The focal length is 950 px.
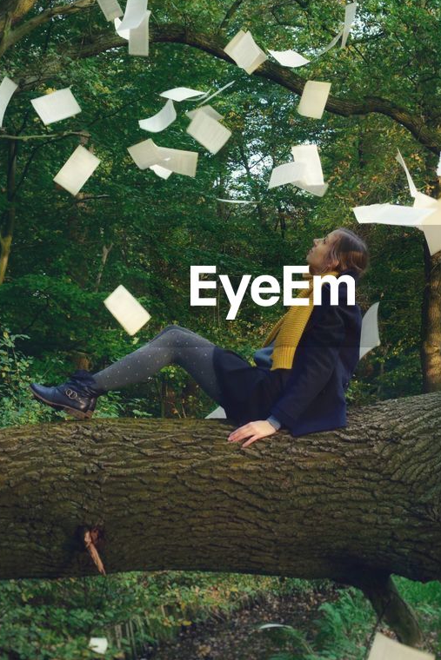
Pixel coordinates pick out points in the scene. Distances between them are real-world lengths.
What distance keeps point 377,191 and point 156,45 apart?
3.60 m

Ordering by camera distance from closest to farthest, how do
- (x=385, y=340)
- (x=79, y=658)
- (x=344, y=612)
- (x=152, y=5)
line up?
1. (x=79, y=658)
2. (x=344, y=612)
3. (x=152, y=5)
4. (x=385, y=340)

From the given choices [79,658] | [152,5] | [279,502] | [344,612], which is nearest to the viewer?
[279,502]

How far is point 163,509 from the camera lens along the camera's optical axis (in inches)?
137

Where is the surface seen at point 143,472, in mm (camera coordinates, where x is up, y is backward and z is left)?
(-516, -3488, 279)

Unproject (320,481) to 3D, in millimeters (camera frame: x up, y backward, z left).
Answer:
(-559, -3535, -370)

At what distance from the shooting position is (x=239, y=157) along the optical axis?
685 inches

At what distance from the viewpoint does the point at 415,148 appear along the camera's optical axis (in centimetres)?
1418

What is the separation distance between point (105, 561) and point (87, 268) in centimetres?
959

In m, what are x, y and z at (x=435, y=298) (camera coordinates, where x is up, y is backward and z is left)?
(0.39, -11.58, -2.64)

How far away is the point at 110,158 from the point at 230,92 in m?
1.81

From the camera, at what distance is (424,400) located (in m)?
3.90

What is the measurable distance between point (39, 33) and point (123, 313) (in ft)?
27.8

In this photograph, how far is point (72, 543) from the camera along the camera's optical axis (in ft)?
11.5

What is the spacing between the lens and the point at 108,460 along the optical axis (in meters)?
3.51

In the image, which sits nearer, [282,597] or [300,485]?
[300,485]

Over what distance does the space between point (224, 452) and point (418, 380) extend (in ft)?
46.8

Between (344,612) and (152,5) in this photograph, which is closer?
(344,612)

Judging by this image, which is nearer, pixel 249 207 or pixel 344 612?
pixel 344 612

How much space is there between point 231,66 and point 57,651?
8.90 meters

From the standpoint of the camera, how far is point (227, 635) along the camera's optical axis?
6144 mm

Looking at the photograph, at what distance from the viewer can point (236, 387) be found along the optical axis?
3763mm

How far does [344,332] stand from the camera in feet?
12.0
